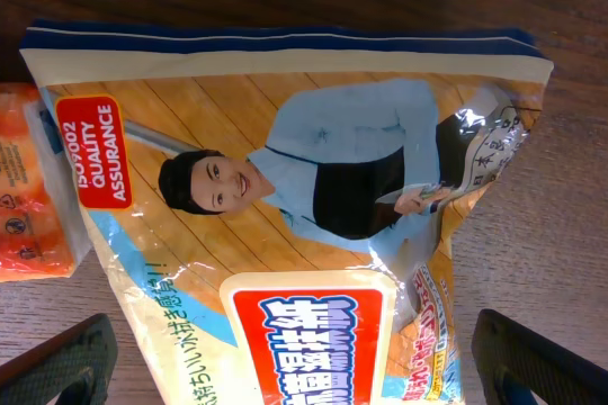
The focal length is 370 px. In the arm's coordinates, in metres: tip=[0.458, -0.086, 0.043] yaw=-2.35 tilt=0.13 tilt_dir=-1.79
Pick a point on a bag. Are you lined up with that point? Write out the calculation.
Bag: pixel (11, 236)
Where the gripper would land: (288, 303)
Error right in the picture: about -0.074 m
Error up in the picture: about 0.021 m
Picture right, in the arm's axes = (cos(yaw), sin(yaw)) = (cos(-2.35), sin(-2.35)) = (-0.703, -0.711)
Picture up, in the arm's axes = (-sin(yaw), cos(yaw)) = (0.711, -0.703)
Move = error right * picture right + error up * picture up = -0.074 * (-0.703, -0.711) + 0.021 * (0.711, -0.703) = (0.067, 0.038) m
Goal = tip + move = (0.458, -0.086) + (0.067, 0.038) = (0.525, -0.048) m
Distance to move = sqrt(0.067^2 + 0.038^2) = 0.077 m
Lined up (within 0.02 m)? 0.077 >= 0.02, so no
